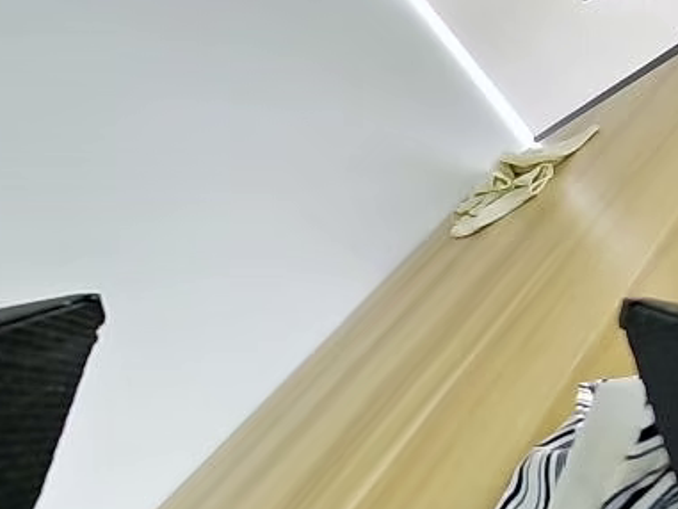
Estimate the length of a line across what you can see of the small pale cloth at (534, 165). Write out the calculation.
True span ≈ 24.8 cm
Edges: (455, 218), (593, 126)
Span in the image = √((593 − 455)² + (218 − 126)²) = 166 px
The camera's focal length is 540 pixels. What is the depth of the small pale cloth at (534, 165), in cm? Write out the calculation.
Distance from the camera = focal length × true span ÷ span in the image = 540 × 24.8 ÷ 166 = 80.7 cm
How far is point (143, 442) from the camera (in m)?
0.699
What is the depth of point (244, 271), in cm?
80.5
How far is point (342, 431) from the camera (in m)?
0.498
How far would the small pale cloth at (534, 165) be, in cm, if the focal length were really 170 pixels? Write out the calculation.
Distance from the camera = focal length × true span ÷ span in the image = 170 × 24.8 ÷ 166 = 25.4 cm
